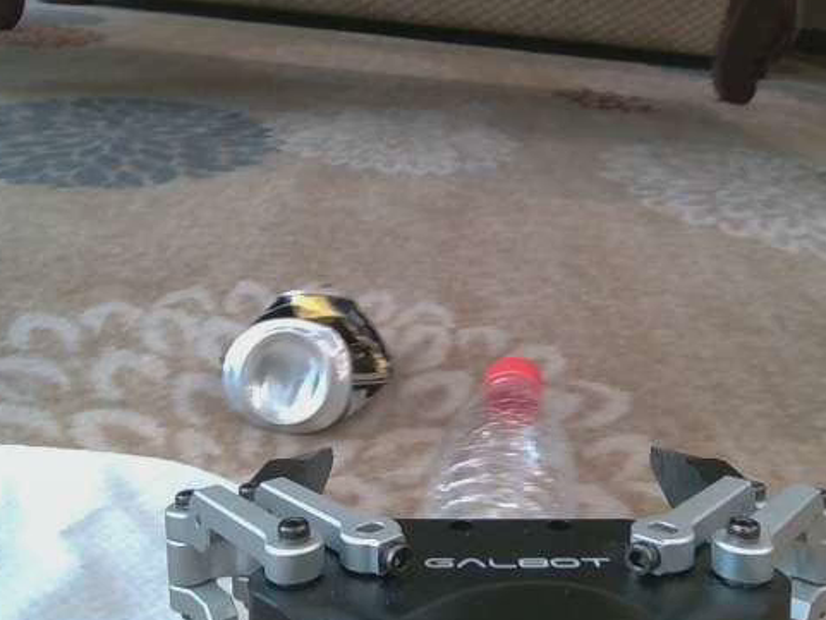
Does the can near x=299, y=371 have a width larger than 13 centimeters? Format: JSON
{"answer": false}
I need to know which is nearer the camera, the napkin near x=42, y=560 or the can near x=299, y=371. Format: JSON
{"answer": "napkin"}
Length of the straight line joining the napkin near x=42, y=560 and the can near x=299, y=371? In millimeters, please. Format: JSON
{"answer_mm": 139}
